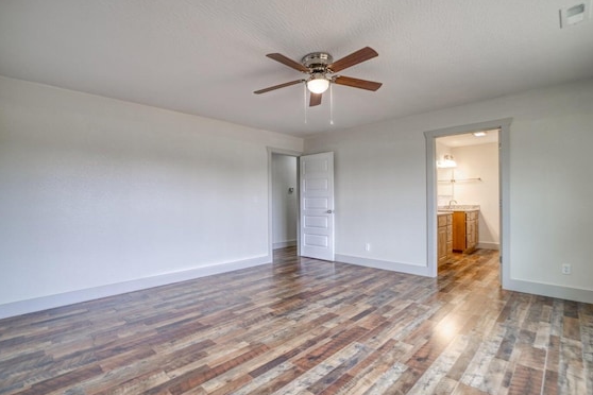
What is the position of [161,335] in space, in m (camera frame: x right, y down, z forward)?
(-1.24, 1.27, 2.73)

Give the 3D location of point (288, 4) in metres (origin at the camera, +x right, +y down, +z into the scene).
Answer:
(-0.05, -1.31, 2.04)

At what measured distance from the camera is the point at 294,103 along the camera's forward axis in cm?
404

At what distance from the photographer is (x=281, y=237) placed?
7693mm

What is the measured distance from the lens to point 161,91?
368 centimetres

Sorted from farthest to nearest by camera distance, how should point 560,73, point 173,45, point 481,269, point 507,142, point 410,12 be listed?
point 481,269 > point 507,142 > point 560,73 > point 173,45 > point 410,12

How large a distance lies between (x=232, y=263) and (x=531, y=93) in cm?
498

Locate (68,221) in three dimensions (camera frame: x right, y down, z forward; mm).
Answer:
(-2710, 292, 3623)

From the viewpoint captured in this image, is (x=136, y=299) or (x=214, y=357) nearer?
(x=214, y=357)

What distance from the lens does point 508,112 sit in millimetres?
3718

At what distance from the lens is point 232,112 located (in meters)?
4.50

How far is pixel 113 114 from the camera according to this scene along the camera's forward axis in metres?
3.97

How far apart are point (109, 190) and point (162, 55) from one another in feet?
6.75

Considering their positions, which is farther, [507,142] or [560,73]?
[507,142]

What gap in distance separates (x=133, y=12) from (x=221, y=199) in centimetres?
320

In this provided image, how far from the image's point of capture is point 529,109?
140 inches

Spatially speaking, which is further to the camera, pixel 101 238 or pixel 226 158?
pixel 226 158

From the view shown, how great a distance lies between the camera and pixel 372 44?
2.51 m

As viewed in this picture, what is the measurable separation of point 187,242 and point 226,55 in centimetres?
294

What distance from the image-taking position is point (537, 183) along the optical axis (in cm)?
350

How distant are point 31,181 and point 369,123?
4744mm

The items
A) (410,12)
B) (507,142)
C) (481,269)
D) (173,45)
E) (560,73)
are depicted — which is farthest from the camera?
(481,269)

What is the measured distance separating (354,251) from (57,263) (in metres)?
4.32
